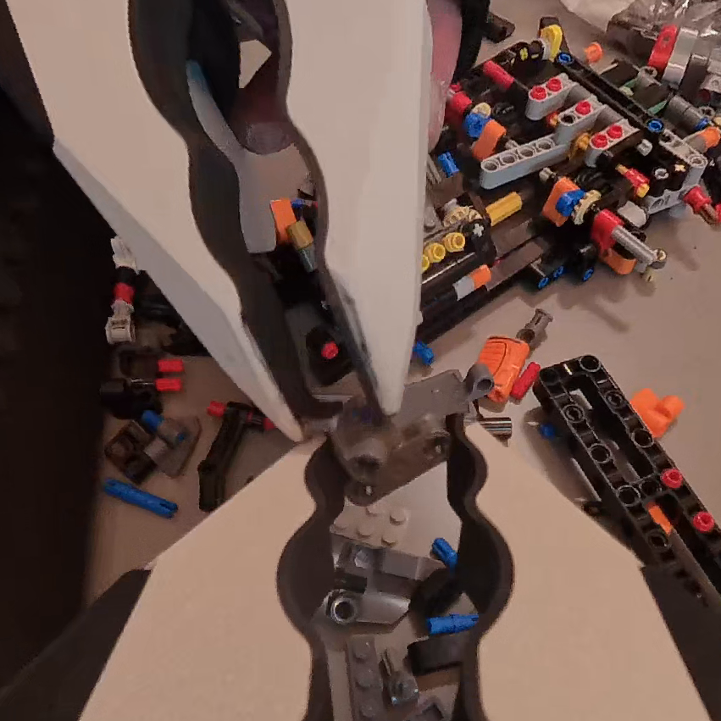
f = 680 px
Answer this for the image: the surface at (x=53, y=660) closer to the camera than the surface at (x=76, y=568)?
A) No B) Yes
B)
Answer this for the image: the surface at (x=343, y=714) closer to the camera than the surface at (x=378, y=164)?
A) No B) Yes
A)
Compute the norm of the vector from the surface at (x=76, y=568) to the surface at (x=555, y=252).
A) 20.2 cm B) 10.3 cm
A)
Please tell me the depth of the surface at (x=555, y=252) as seen from the camera.
A) 8.9 cm B) 27.2 cm C) 15.6 cm
B)
